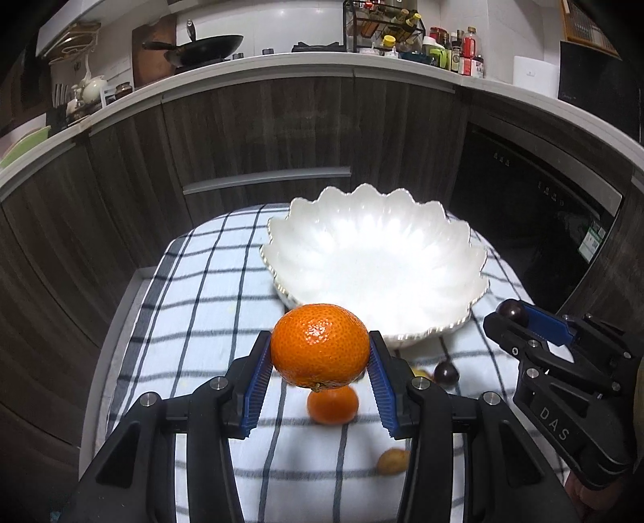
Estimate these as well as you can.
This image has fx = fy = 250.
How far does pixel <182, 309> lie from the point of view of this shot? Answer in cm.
Pixel <182, 309> has a depth from the camera of 28.8 centimeters.
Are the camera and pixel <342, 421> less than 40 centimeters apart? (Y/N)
Y
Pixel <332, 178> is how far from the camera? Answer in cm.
The camera depth at pixel <332, 178> is 77.6 centimeters.
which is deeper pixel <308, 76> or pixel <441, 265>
Out of pixel <308, 76> and pixel <441, 265>, the one further from the camera is pixel <308, 76>.
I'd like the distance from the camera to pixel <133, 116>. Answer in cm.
Pixel <133, 116> sits 49.4 centimeters from the camera.
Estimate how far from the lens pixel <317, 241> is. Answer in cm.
The image puts pixel <317, 241> at a depth of 36.5 centimeters.
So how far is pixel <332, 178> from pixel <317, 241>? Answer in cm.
Between pixel <332, 178> and pixel <317, 241>, the distance is 49.3 centimeters.
